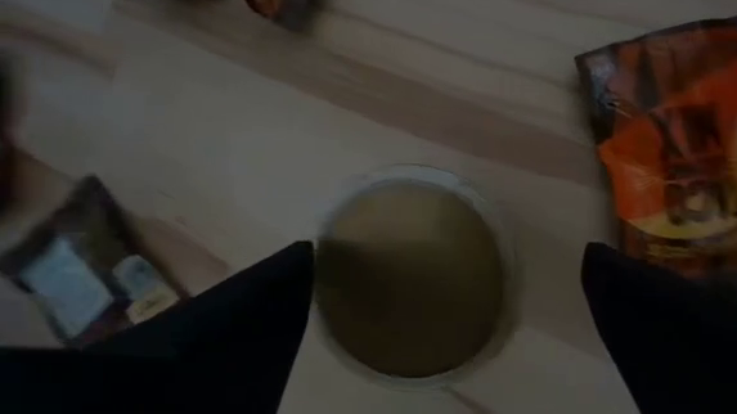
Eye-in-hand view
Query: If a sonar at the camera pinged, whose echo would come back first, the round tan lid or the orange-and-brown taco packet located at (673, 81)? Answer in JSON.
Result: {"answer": "the round tan lid"}
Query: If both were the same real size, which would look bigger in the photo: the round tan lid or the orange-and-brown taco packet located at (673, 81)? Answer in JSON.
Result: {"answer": "the round tan lid"}
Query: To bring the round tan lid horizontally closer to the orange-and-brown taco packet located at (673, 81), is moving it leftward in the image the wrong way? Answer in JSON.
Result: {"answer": "yes"}
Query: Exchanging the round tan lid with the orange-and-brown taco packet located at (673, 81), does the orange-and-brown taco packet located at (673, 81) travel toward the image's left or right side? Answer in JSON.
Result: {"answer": "left"}
